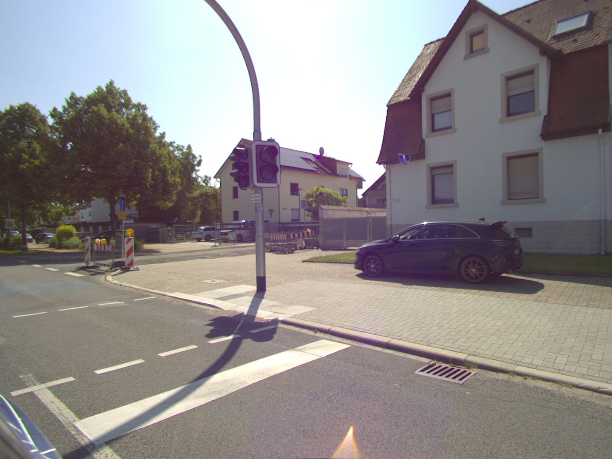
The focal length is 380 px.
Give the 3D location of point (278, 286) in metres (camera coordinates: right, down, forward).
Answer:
(-0.66, 1.39, 9.56)

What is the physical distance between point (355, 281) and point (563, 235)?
8.48 meters

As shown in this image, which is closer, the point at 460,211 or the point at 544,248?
the point at 544,248

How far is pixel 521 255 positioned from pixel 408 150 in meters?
9.65

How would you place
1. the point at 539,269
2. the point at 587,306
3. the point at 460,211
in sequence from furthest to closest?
1. the point at 460,211
2. the point at 539,269
3. the point at 587,306

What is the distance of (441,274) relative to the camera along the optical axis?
891 cm

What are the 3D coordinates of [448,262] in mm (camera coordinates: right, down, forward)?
(3315, 740, 8757)

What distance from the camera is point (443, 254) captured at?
349 inches

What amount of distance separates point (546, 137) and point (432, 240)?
751 cm

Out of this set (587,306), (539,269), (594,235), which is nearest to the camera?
(587,306)

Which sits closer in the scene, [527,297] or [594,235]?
[527,297]

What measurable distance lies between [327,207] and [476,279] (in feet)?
48.6

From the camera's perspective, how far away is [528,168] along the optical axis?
14.0 metres

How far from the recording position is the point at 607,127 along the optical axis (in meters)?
11.9

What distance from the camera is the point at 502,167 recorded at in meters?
14.5

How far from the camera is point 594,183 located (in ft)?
40.6

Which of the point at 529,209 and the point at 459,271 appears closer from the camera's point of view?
the point at 459,271

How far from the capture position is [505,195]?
1445 cm

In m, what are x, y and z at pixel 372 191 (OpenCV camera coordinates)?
(13.08, -7.27, 73.81)

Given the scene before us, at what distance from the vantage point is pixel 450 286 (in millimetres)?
8354

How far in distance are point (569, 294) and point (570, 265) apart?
3763mm

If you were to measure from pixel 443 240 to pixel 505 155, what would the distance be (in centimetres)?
773

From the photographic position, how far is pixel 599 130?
38.9 feet
